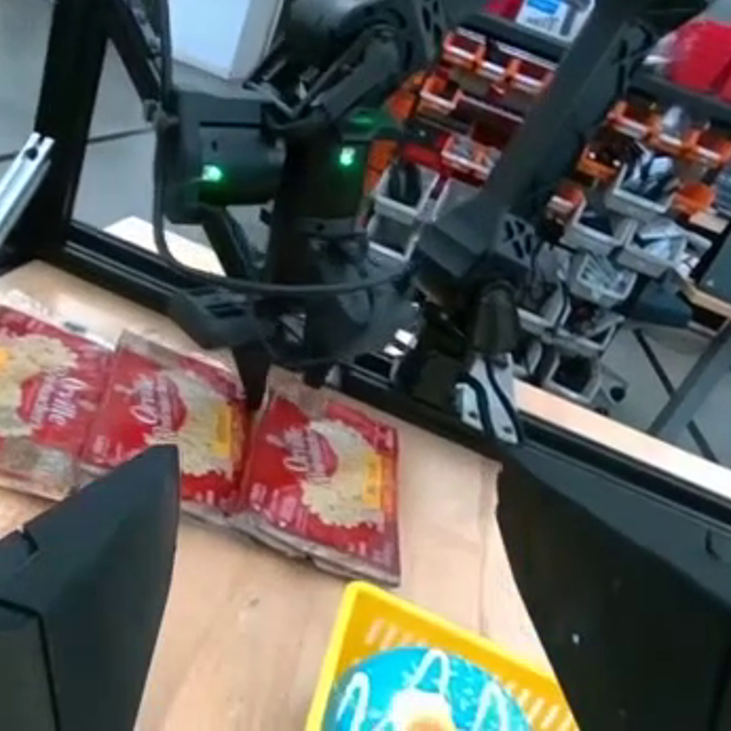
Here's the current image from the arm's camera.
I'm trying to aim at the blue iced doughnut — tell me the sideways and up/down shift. Right 5 cm, down 16 cm.
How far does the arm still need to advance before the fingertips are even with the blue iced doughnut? 11 cm.
